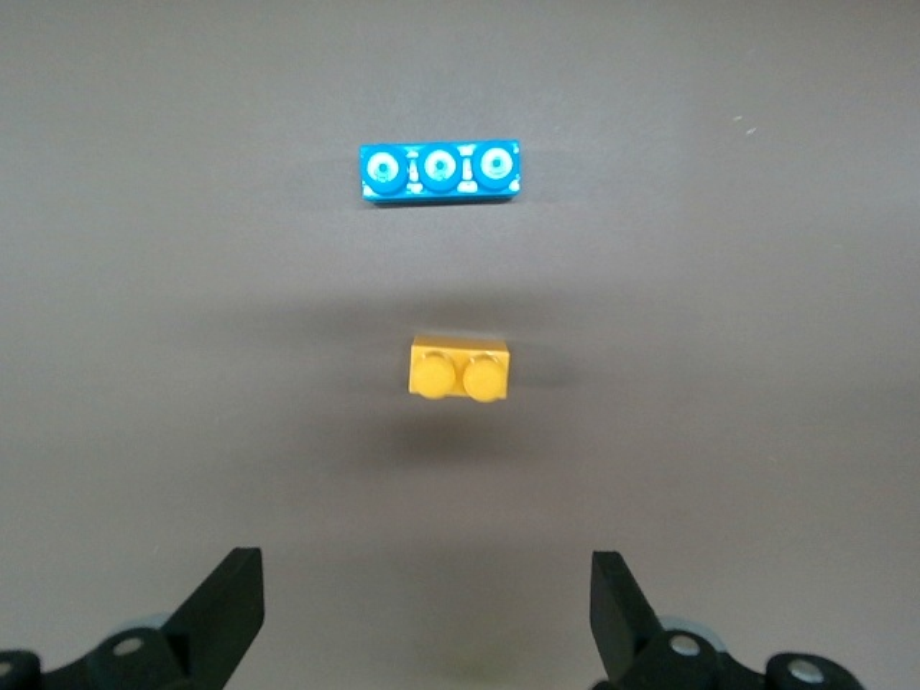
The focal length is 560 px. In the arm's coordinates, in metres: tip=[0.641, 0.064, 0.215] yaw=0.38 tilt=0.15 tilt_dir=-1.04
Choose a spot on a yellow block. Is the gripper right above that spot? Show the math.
Yellow block: at (460, 370)
Going straight down, the gripper lands at: (440, 385)
Gap right in the picture ~ 0.013 m
Gap up in the picture ~ 0.006 m
Picture right, in the arm's axes = (cos(yaw), sin(yaw)) = (cos(0.38), sin(0.38)) = (0.929, 0.371)
Picture up, in the arm's axes = (-sin(yaw), cos(yaw)) = (-0.371, 0.929)
Move = gap right * picture right + gap up * picture up = 0.013 * (0.929, 0.371) + 0.006 * (-0.371, 0.929) = (0.010, 0.010) m
New position = tip + move = (0.641, 0.064) + (0.010, 0.010) = (0.651, 0.074) m
Distance to move = sqrt(0.010**2 + 0.010**2) = 0.014 m
Lined up (within 0.02 m)? 0.014 < 0.02, so yes
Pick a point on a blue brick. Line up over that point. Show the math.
Blue brick: at (439, 174)
Going straight down, the gripper lands at: (440, 385)
Gap right in the picture ~ 0.002 m
Gap up in the picture ~ 0.122 m
Picture right, in the arm's axes = (cos(yaw), sin(yaw)) = (cos(0.38), sin(0.38)) = (0.929, 0.371)
Picture up, in the arm's axes = (-sin(yaw), cos(yaw)) = (-0.371, 0.929)
Move = gap right * picture right + gap up * picture up = 0.002 * (0.929, 0.371) + 0.122 * (-0.371, 0.929) = (-0.043, 0.114) m
New position = tip + move = (0.641, 0.064) + (-0.043, 0.114) = (0.598, 0.178) m
Distance to move = sqrt((-0.043)**2 + 0.114**2) = 0.122 m
Lined up before the move (within 0.02 m)? 0.122 >= 0.02, so no
